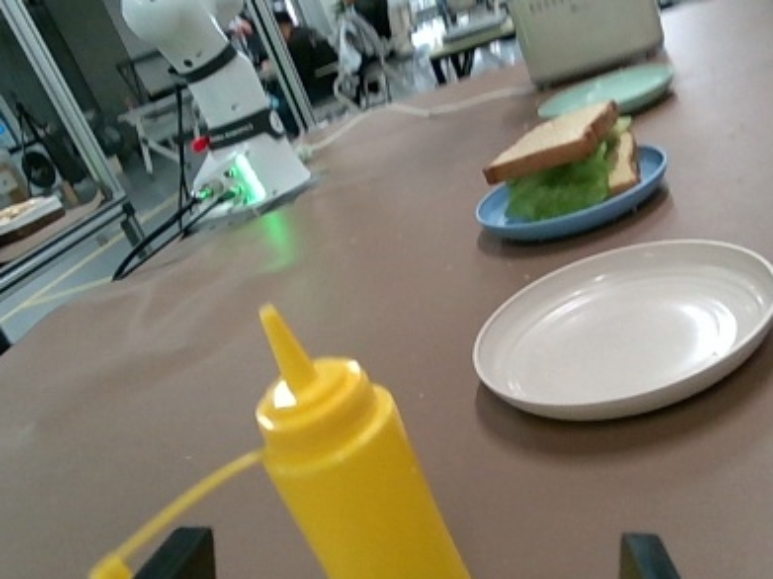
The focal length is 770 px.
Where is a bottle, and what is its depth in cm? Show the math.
Pixel: (343, 469)
Opposite edges: (310, 546), (430, 491)
Span in the image = sqrt((430 - 310)**2 + (546 - 491)**2) = 132 px
Physical span ~ 4.4 cm
Depth = focal length * physical span / span in the image = 770 * 4.4 / 132 = 25.7 cm
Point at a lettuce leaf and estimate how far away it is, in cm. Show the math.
Pixel: (568, 188)
Opposite edges: (506, 212), (608, 170)
Span in the image = sqrt((608 - 506)**2 + (212 - 170)**2) = 110 px
Physical span ~ 10.8 cm
Depth = focal length * physical span / span in the image = 770 * 10.8 / 110 = 75.6 cm
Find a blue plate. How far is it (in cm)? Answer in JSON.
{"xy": [651, 159], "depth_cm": 77.4}
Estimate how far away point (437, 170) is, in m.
1.103
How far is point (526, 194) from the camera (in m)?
0.762
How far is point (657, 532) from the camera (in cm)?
34.7
